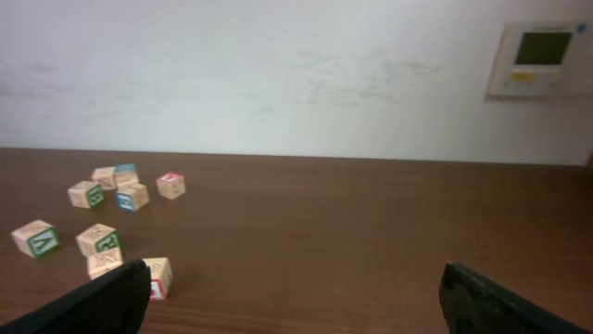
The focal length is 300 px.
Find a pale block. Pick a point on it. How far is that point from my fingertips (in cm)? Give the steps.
Where the fingertips would meet: at (293, 276), depth ≈ 9.5 cm
Pale block: at (171, 181), depth ≈ 48.5 cm
Ahead = object depth − fingertip depth = 48.5 − 9.5 = 39.0 cm
Right of the fingertips ≈ -19.7 cm
Down from the fingertips ≈ -1.0 cm
Straight-line distance = √(ahead² + right² + down²) = √(39.0² + (-19.7)² + (-1.0)²) = 43.7 cm
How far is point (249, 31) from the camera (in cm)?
54.7
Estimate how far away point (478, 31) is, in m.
0.52
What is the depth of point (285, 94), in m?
0.60
